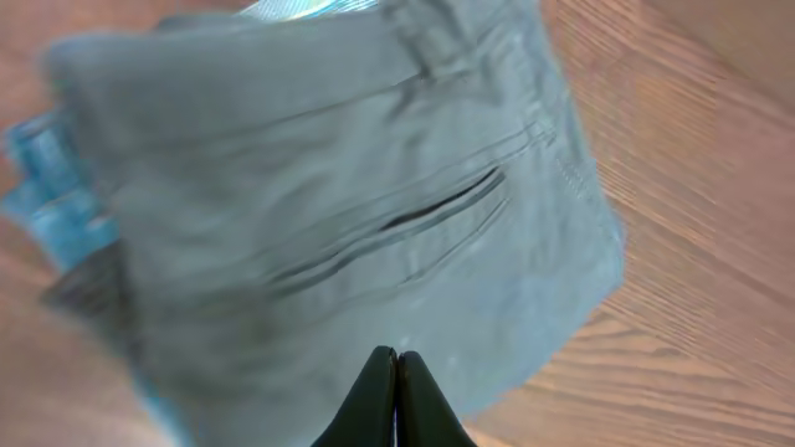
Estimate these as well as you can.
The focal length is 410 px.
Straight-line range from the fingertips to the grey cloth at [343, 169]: 0.195 metres.
